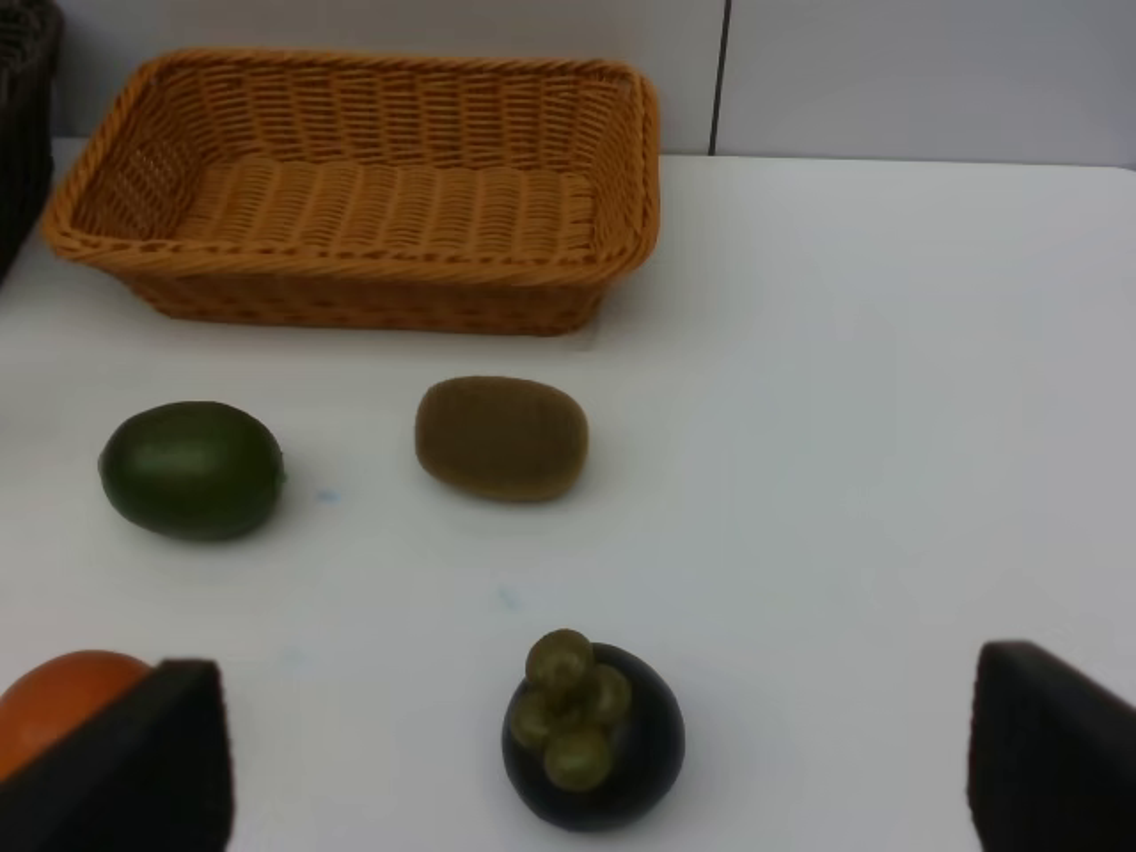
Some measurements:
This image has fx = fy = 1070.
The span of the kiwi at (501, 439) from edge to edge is 7.5 centimeters.
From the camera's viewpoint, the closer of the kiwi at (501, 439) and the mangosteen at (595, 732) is the mangosteen.
